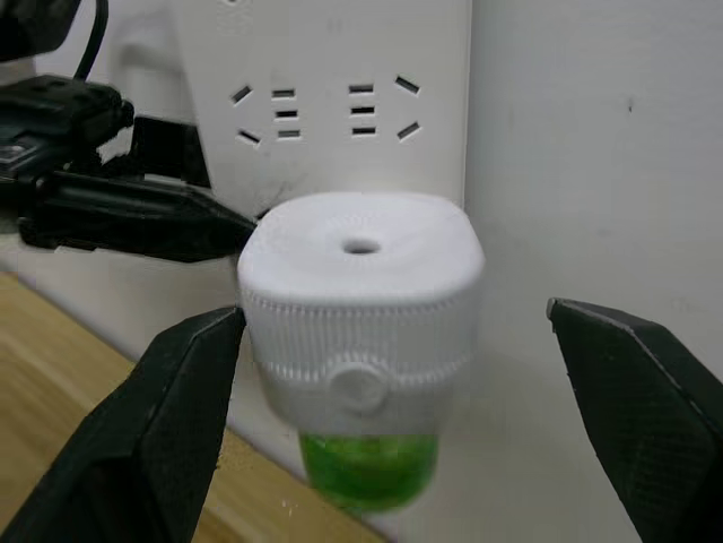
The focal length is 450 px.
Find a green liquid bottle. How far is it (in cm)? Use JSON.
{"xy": [363, 474], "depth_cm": 10.1}
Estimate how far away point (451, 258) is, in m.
0.090
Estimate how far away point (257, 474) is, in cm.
32.6
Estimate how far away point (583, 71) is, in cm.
12.9
